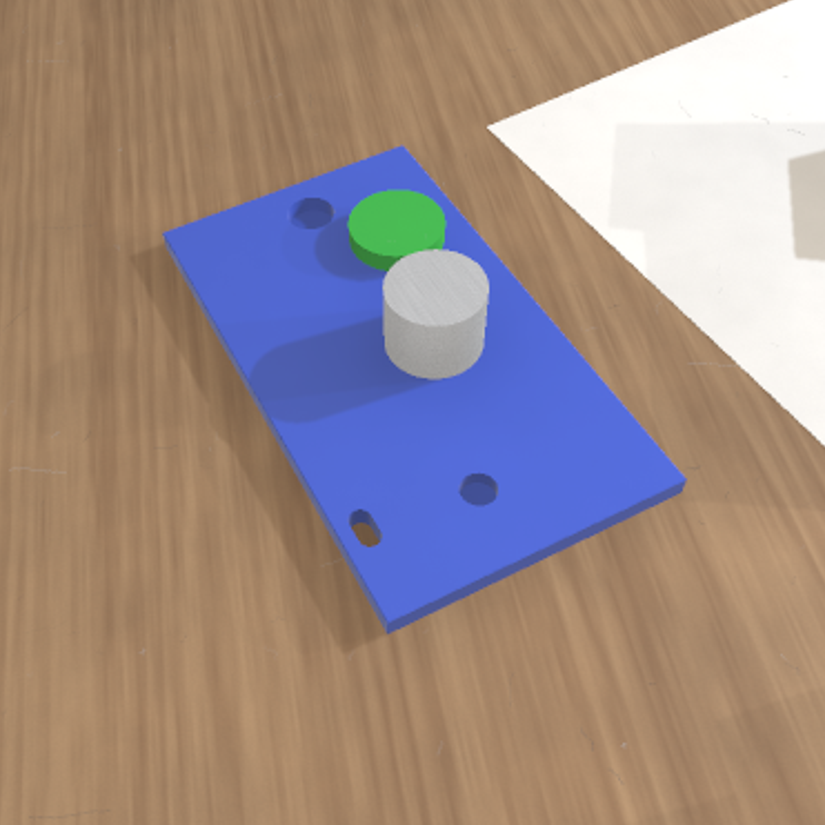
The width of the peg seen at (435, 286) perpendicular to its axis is 3.7 cm.
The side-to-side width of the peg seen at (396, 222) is 3.9 cm.
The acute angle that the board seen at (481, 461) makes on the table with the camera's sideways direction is 61 degrees.
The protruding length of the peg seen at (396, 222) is 0.8 cm.
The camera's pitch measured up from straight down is 38 degrees.
